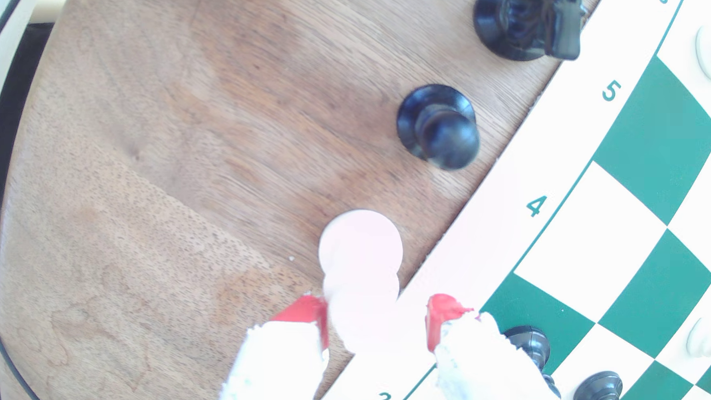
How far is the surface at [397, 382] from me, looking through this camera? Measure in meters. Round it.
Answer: Looks like 0.14 m.
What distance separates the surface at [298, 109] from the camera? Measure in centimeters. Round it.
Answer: The camera is 12 cm from the surface at [298, 109].
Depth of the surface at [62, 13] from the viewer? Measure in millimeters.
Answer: Approximately 108 mm.
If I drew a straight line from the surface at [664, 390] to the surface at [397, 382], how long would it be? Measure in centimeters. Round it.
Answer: That's roughly 11 cm.
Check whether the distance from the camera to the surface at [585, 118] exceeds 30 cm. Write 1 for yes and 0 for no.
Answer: 0
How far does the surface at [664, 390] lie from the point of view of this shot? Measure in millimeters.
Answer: 141 mm.
